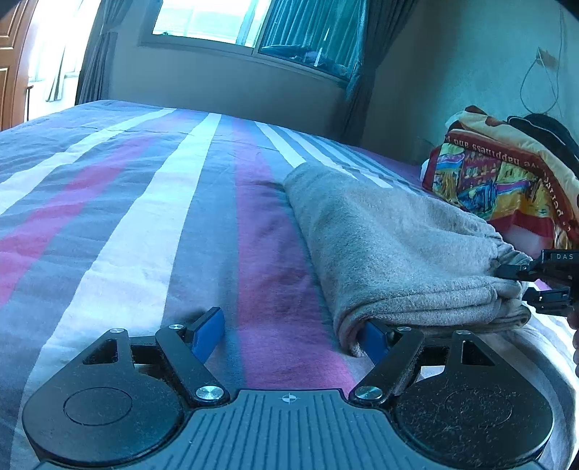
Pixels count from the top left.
> Distance, point <216, 131> to the striped bedspread at pixel <144, 224>?
(A) 0.968 m (B) 0.277 m (C) 0.518 m (D) 0.149 m
(C)
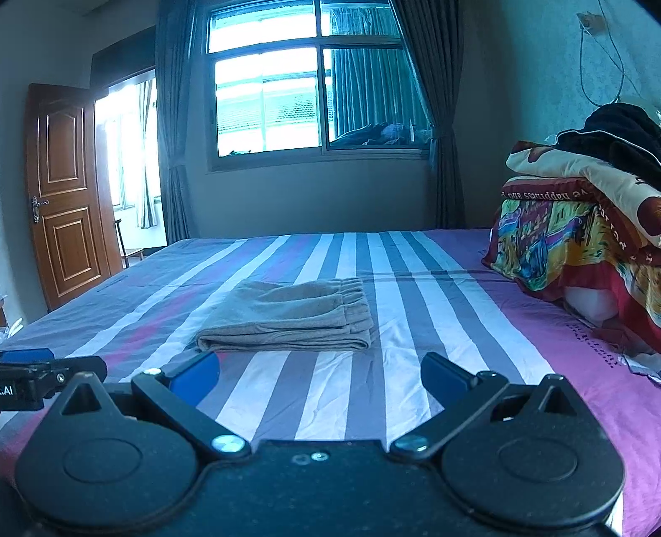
> Distance, point <85, 439> to point <343, 99>?
(A) 4.673 m (B) 16.923 m (C) 2.456 m (D) 8.893 m
(C)
